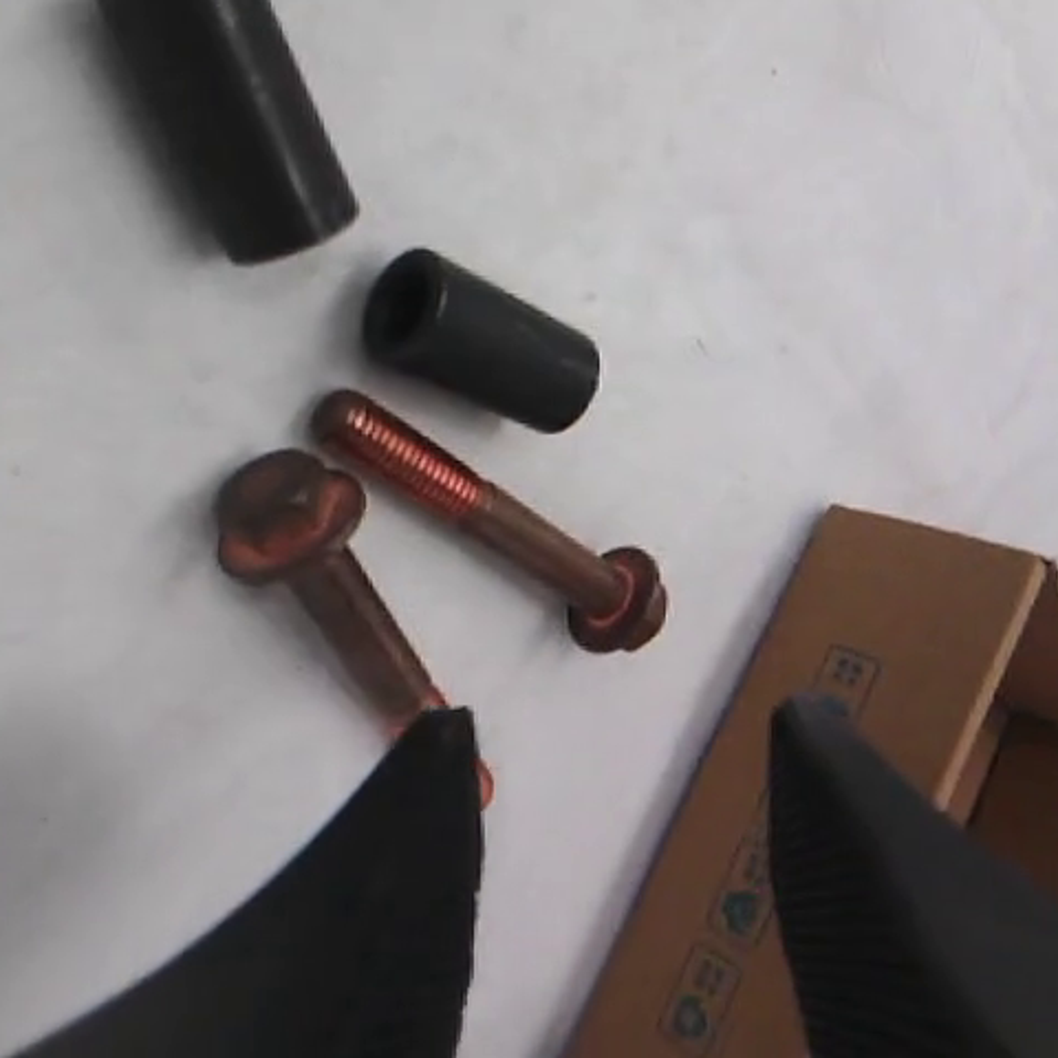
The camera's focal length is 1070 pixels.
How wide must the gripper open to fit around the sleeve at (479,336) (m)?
The sleeve at (479,336): about 0.017m.

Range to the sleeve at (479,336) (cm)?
About 15.5cm.

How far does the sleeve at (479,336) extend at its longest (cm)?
3.7cm, roughly.

